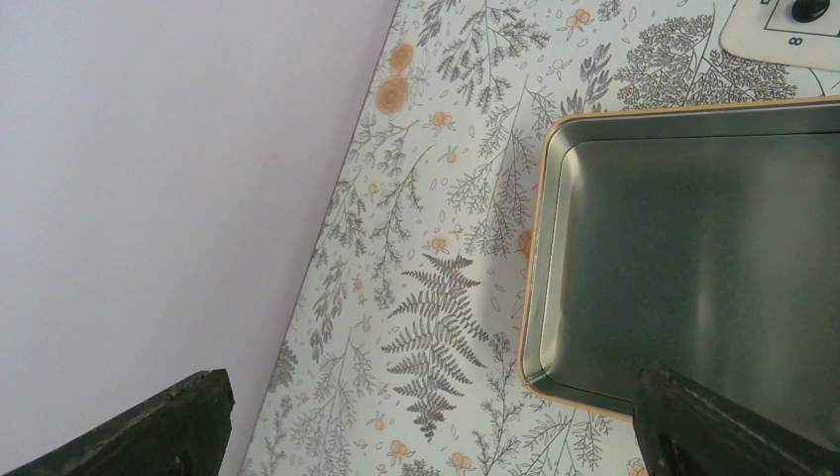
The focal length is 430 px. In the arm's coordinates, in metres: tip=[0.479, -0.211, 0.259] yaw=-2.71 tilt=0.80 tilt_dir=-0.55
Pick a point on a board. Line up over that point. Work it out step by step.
Board: at (765, 37)
Spot straight below the gripper: (605, 345)
Offset right in the image ≈ 0.118 m
Offset up in the image ≈ 0.196 m
Image right, in the arm's axes = (cos(yaw), sin(yaw)) = (cos(-2.71), sin(-2.71)) = (-0.908, -0.418)
Image up, in the arm's axes = (-sin(yaw), cos(yaw)) = (0.418, -0.908)
Move = offset right · image right + offset up · image up = 0.118 · (-0.908, -0.418) + 0.196 · (0.418, -0.908) = (-0.025, -0.227) m
Target = tip + move = (0.479, -0.211) + (-0.025, -0.227) = (0.454, -0.438) m
Distance to move = √((-0.025)² + (-0.227)²) = 0.228 m
Lined up before moving (within 0.02 m)? 0.228 ≥ 0.02, so no
